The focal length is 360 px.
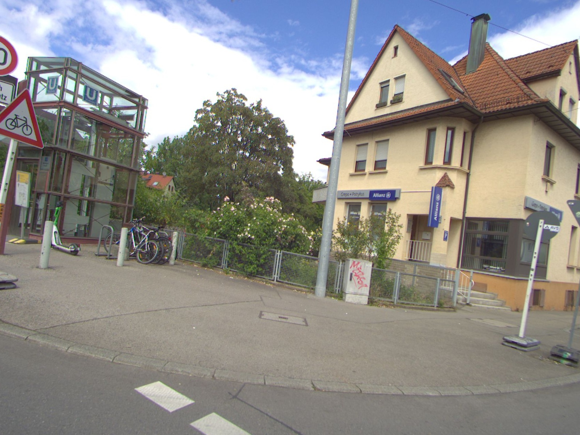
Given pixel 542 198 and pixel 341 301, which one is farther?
pixel 542 198

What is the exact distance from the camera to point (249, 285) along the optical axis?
9029 mm

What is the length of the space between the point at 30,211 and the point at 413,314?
435 inches

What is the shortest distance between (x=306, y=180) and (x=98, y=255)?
65945 mm

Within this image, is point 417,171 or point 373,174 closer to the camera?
point 417,171

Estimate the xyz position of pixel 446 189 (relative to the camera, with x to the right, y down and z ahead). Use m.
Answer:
(6.39, -1.10, 15.01)

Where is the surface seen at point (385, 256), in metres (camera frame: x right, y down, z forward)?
(2.69, 1.06, 10.23)

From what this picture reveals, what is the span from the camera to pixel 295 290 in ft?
31.3

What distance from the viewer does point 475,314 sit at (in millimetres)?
11569

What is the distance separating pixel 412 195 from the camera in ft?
53.2

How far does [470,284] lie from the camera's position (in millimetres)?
13600

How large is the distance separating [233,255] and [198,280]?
7.16 feet

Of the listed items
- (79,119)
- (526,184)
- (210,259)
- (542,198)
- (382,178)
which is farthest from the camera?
(382,178)

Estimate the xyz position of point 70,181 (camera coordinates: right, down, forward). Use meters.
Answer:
(-6.29, -1.01, 10.02)

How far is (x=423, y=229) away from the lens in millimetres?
17202

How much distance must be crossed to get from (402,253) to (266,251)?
8704mm

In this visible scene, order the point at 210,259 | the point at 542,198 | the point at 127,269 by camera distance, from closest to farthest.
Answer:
the point at 127,269, the point at 210,259, the point at 542,198

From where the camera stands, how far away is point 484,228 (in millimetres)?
16653

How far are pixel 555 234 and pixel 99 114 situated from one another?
12016 millimetres

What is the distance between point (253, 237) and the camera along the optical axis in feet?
32.6

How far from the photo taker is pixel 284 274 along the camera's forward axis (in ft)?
33.5

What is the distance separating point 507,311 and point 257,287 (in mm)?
10229
